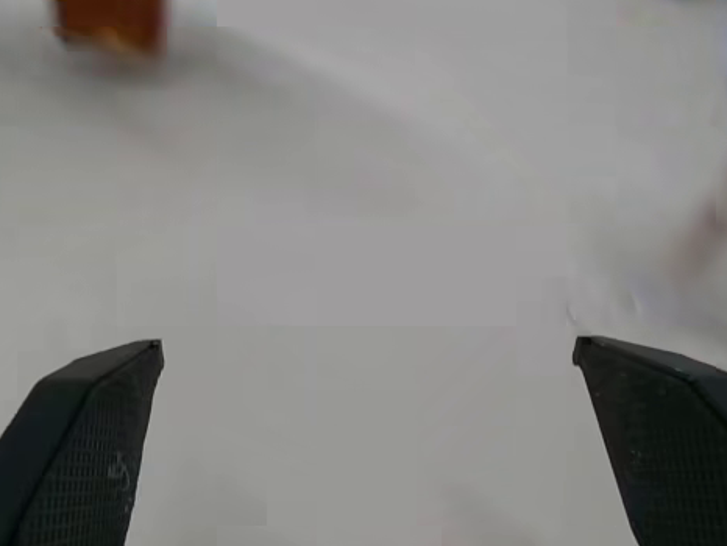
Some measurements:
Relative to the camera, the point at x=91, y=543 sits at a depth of 0.067 metres.
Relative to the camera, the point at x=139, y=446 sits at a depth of 0.087 metres.
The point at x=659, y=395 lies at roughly 0.082 metres from the camera.
